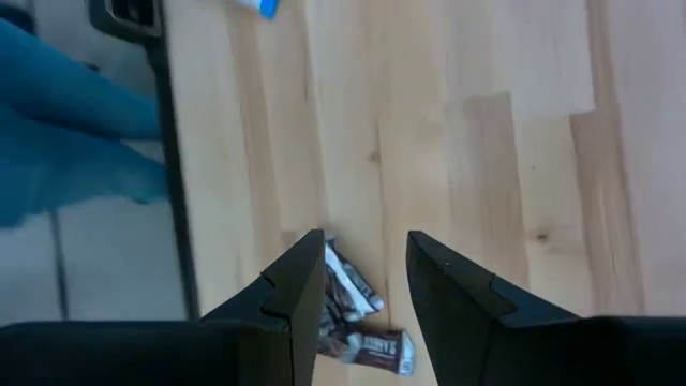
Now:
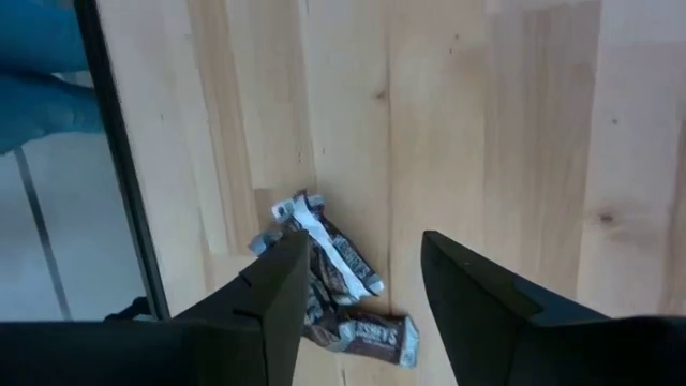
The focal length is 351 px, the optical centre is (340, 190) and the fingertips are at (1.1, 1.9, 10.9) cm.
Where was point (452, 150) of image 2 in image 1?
[426, 195]
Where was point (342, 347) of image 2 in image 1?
[351, 358]
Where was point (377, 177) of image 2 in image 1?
[374, 218]
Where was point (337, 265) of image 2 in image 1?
[345, 286]
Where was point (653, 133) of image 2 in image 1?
[560, 175]
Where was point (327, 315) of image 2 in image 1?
[339, 328]
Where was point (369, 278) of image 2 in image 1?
[371, 297]
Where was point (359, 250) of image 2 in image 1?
[362, 275]
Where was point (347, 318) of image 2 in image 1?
[355, 331]
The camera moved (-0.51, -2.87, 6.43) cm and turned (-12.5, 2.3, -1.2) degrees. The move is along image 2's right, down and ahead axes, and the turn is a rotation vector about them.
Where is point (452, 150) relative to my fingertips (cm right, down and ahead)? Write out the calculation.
Same point in image 1: (426, 195)
Lens distortion: small
Corrected for the turn = (426, 195) rotated by (12.5, -2.3, 1.2) degrees = (413, 119)
Shift in x = 413 - 452 = -39 px
Pixels from centre = 413 - 340 = 73 px
Depth = (focal length · move right - pixels from centre · move ahead) / shift = (351 · (-0.51) - 73 · 6.43) / (-39) = (-179.01 - 469.39) / (-39) = -648.4 / (-39) = 16.6 cm
Right of the camera = (x - centre x) · depth / focal length = (452 - 340) · 16.6 / 351 = 5.3 cm
Down from the camera = (y - centre y) · depth / focal length = (150 - 190) · 16.6 / 351 = -1.9 cm
From the fingertips = (right, down, depth) - fingertips = (5.3, -1.9, 16.6) - (1.1, 1.9, 10.9) = (4.2, -3.8, 5.7) cm
Between the fingers? no
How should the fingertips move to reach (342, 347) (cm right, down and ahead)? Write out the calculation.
Same point in image 1: (351, 358)
Lens distortion: small
Corrected for the turn = (351, 358) rotated by (12.5, -2.3, 1.2) degrees = (334, 272)
Shift in y = 272 - 347 = -75 px
Pixels from centre = 272 - 190 = 82 px
Depth = (focal length · move down - pixels from centre · move ahead) / shift = (351 · (-2.87) - 82 · 6.43) / (-75) = (-1007.37 - 527.26) / (-75) = -1534.63 / (-75) = 20.5 cm
Right of the camera = (x - centre x) · depth / focal length = (342 - 340) · 20.5 / 351 = 0.1 cm
Down from the camera = (y - centre y) · depth / focal length = (347 - 190) · 20.5 / 351 = 9.2 cm
From the fingertips = (right, down, depth) - fingertips = (0.1, 9.2, 20.5) - (1.1, 1.9, 10.9) = (-1.0, 7.3, 9.6) cm
Between the fingers? no
